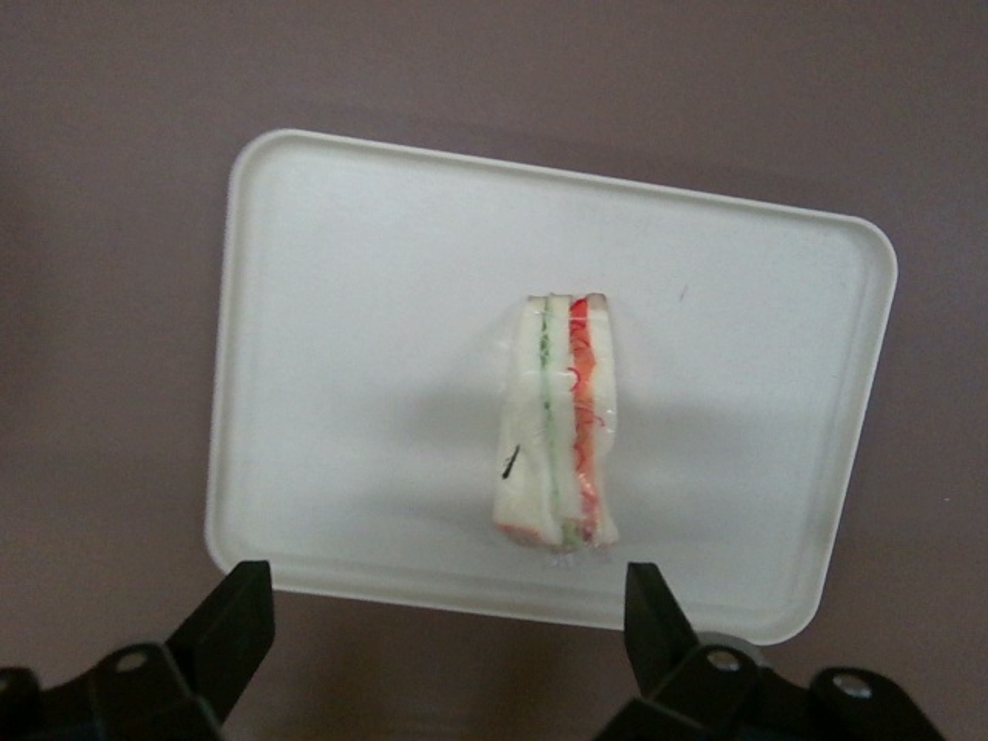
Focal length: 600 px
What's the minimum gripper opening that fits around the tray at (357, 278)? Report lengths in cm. 26.7 cm
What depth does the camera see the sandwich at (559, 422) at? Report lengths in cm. 31.9 cm
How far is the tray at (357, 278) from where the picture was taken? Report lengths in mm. 338 mm
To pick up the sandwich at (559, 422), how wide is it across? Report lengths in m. 0.063 m
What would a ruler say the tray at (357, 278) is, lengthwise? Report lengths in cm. 38.1 cm
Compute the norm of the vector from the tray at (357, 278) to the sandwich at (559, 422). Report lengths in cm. 13.9 cm
